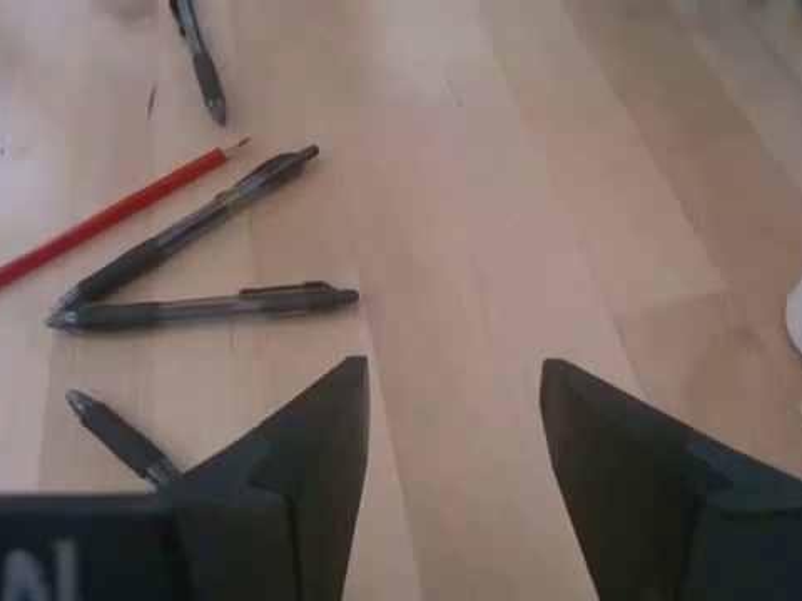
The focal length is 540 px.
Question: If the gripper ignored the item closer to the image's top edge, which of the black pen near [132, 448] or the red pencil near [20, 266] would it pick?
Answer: the black pen

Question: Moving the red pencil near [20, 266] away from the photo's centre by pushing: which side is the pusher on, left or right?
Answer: right

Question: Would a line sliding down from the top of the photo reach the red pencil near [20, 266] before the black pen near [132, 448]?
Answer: yes

